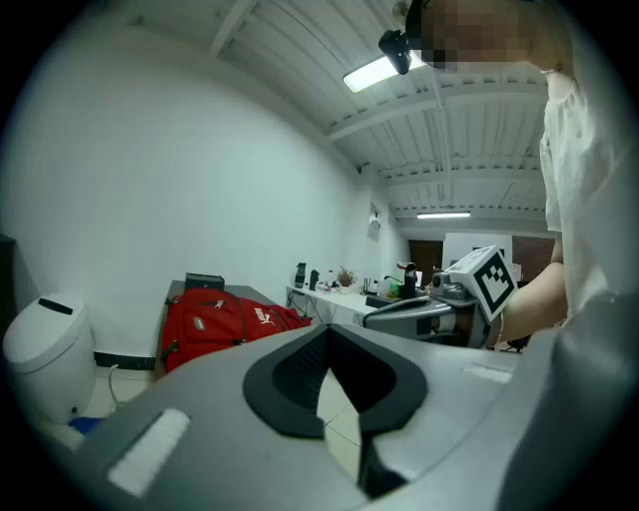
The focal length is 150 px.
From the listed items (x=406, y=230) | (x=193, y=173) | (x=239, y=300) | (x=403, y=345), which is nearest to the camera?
(x=403, y=345)

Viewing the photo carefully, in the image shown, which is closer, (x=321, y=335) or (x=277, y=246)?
(x=321, y=335)

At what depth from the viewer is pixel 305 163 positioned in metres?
1.522

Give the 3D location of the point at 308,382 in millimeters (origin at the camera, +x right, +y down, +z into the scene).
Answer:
(-8, 77, 73)

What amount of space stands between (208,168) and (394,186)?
115.30 inches

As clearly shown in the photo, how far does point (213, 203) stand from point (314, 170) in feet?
3.807

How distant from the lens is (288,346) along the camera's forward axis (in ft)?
0.237

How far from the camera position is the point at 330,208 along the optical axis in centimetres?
189.1

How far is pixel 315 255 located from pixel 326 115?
5.880ft

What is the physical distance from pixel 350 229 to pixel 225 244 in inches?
69.46

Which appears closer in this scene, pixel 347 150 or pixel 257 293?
pixel 257 293

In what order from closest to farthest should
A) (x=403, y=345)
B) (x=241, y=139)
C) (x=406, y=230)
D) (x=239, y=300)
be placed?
1. (x=403, y=345)
2. (x=239, y=300)
3. (x=241, y=139)
4. (x=406, y=230)

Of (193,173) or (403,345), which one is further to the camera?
(193,173)

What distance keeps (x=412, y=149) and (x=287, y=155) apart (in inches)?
72.72

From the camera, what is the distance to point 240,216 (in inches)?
43.02

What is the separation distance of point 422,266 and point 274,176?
4.509 metres

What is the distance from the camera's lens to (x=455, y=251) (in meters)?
3.669

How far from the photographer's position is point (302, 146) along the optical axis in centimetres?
146.4

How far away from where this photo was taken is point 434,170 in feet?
6.650

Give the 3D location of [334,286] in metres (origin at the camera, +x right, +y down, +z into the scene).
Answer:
(0.142, 0.338, 1.517)

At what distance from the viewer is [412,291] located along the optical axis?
1825 millimetres

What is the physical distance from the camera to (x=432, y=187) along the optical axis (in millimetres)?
2495

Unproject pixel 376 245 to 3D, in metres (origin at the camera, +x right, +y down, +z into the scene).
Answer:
(0.969, -0.157, 2.526)
